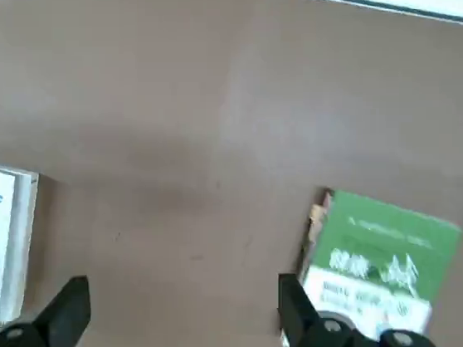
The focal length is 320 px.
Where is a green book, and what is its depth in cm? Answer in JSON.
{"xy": [381, 256], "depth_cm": 44.3}
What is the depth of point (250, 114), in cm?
47.4
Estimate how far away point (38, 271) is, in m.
0.517
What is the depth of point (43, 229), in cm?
51.0
